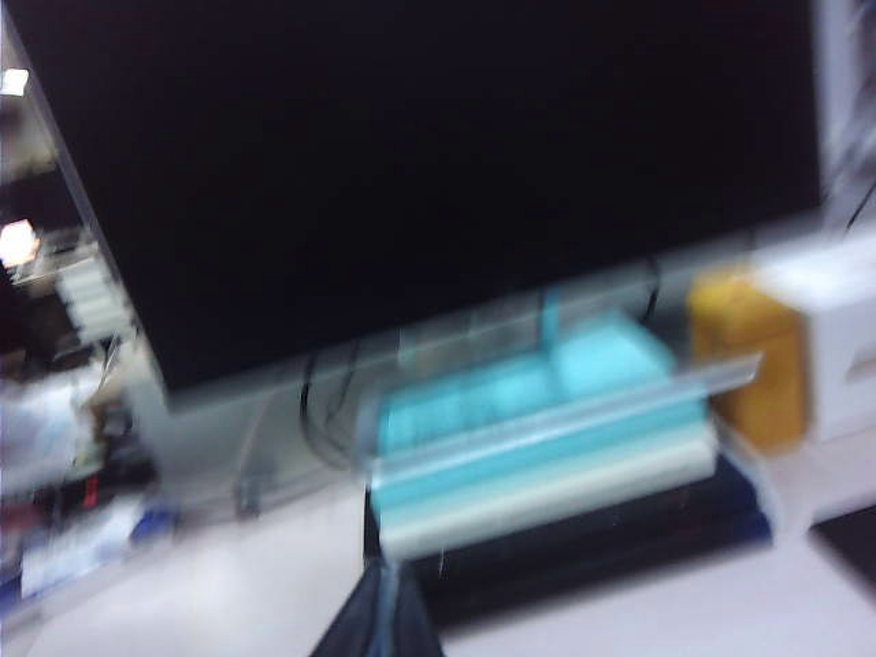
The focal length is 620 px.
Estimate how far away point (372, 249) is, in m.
0.46
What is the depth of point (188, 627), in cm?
52.5
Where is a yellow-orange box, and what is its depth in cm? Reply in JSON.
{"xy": [769, 386], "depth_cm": 52.3}
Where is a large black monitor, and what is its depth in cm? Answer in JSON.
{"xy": [411, 163], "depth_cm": 44.3}
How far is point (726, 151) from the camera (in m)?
0.47
